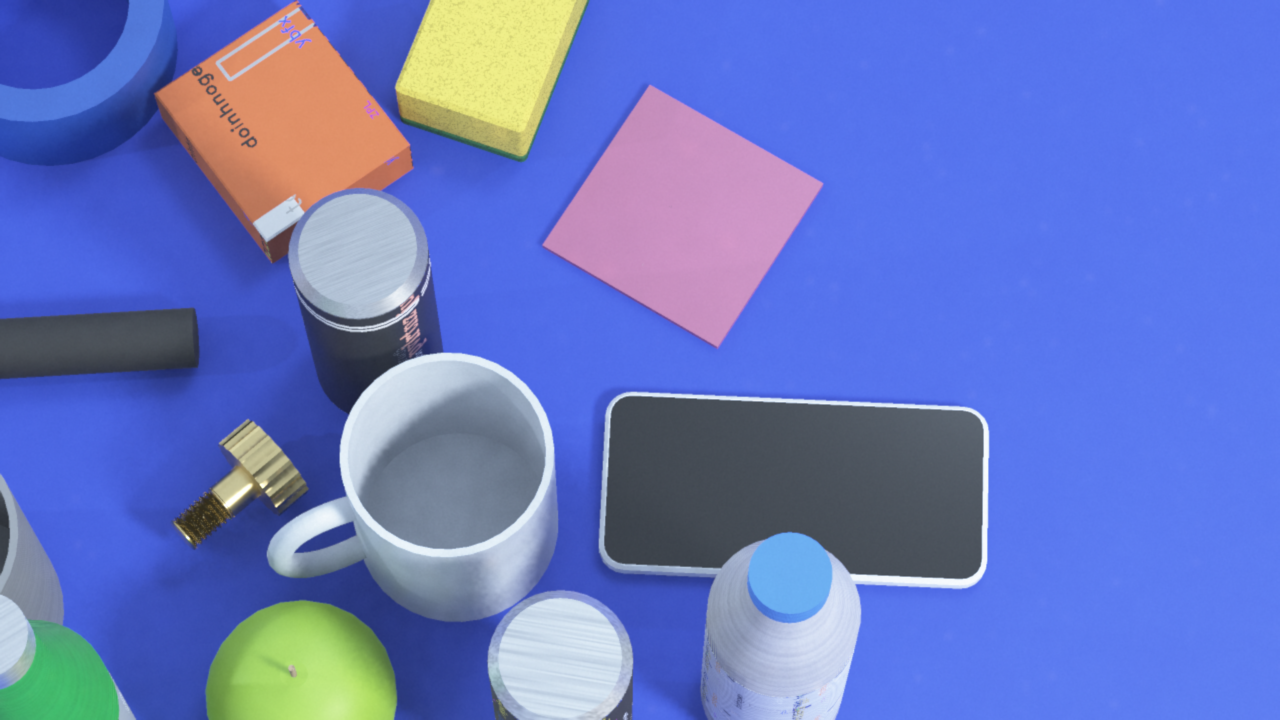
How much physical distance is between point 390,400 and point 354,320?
58 millimetres

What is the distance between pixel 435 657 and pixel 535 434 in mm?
105

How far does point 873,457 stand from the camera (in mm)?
1437

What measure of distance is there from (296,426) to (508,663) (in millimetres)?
211

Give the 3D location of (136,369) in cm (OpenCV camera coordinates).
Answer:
(-20.6, 0.4, 144.2)

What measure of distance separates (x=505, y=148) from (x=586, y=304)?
75mm

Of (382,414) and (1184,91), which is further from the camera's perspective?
(1184,91)

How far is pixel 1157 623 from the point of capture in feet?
4.67

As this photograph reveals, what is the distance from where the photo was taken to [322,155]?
4.784 ft

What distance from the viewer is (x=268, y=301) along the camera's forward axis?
1.47m

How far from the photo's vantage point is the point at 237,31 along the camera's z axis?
4.941ft

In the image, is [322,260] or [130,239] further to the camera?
[130,239]

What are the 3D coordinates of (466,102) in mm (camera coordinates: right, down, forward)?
(-72, -107, 1456)

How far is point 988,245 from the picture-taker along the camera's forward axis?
4.842 feet

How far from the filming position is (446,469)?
4.719 ft

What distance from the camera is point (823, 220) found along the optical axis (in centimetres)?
147.9
